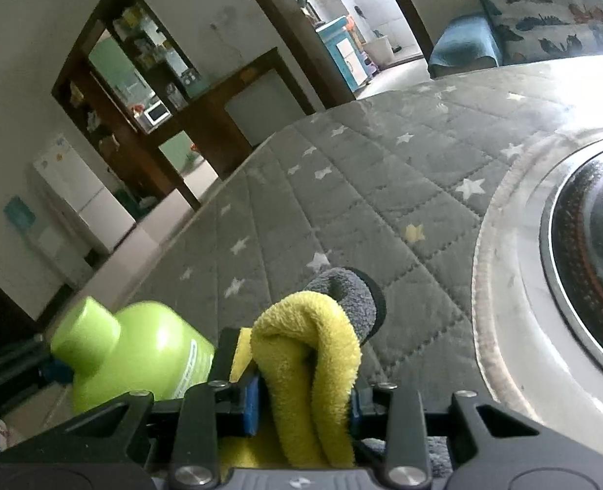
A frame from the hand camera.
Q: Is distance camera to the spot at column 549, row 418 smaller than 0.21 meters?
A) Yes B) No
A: A
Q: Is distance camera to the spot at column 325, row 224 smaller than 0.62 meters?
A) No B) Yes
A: B
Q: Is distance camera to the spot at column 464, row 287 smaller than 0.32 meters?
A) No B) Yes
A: B
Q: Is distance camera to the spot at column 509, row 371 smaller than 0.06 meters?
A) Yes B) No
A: B
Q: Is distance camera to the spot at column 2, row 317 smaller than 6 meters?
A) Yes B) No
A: A
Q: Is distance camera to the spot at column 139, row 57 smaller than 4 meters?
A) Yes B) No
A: A
